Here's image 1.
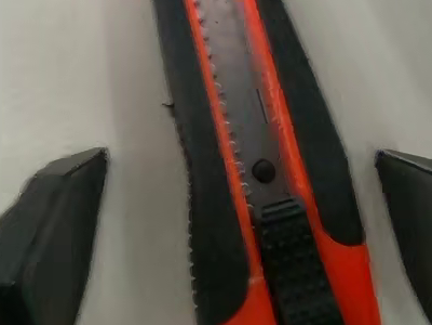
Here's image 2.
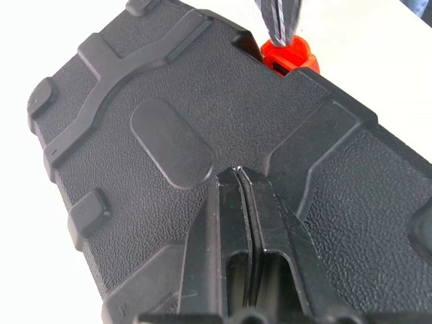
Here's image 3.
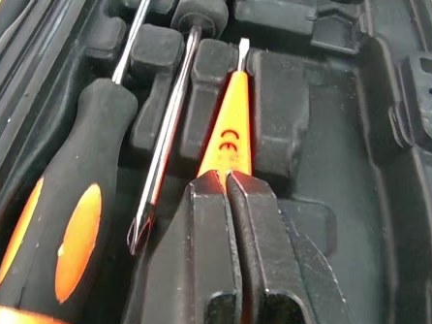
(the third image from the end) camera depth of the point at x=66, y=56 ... 4.0 inches.
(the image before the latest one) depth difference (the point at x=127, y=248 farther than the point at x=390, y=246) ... 0.9 inches.
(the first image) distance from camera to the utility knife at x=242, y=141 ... 3.7 inches.
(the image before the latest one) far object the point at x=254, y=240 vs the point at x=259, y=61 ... The point at x=259, y=61.
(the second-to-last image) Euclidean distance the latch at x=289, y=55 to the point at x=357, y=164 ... 2.2 inches.
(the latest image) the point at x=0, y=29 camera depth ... 4.9 inches.
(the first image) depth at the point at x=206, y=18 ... 4.0 inches.
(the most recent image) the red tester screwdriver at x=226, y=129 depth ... 4.8 inches.
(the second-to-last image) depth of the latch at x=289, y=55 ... 4.7 inches.
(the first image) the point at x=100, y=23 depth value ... 4.1 inches.
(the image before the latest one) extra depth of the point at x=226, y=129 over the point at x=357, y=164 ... 0.8 inches.
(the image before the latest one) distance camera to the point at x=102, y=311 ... 4.1 inches.
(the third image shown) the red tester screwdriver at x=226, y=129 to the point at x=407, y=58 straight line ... 3.1 inches.
